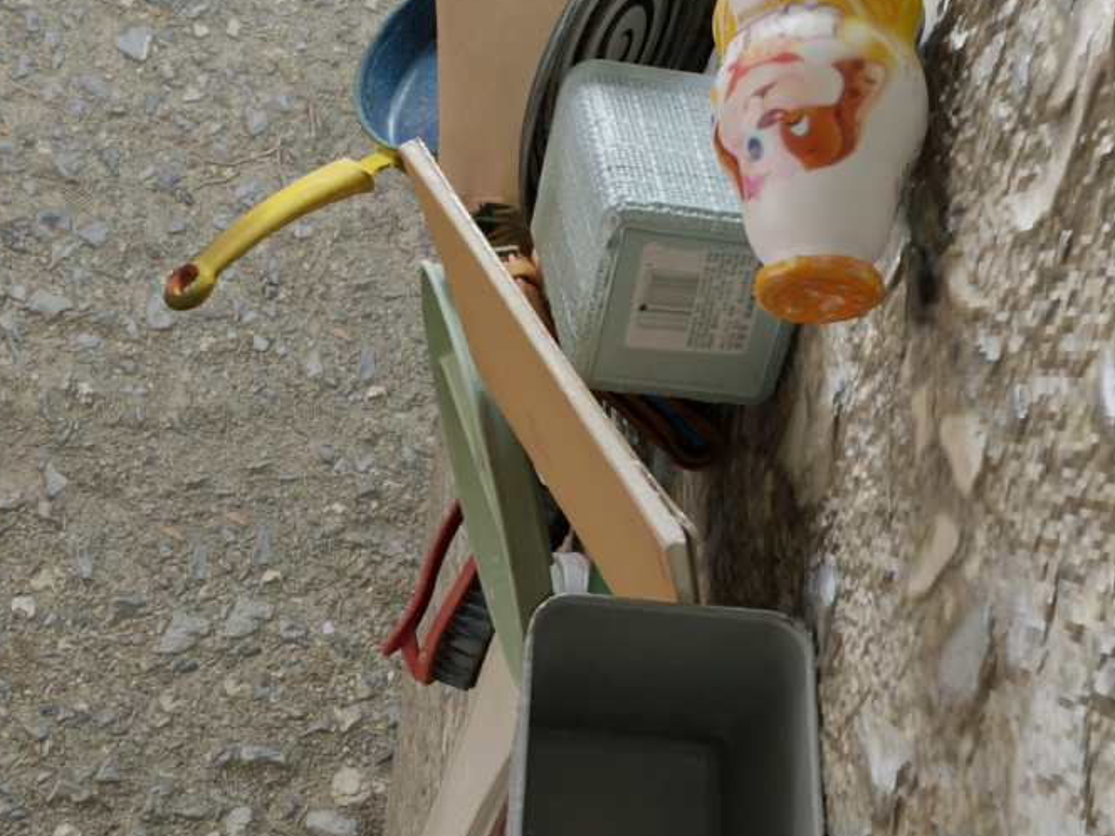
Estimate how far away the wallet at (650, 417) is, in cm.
67.6
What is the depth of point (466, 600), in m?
0.935
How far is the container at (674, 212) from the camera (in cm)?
57.9
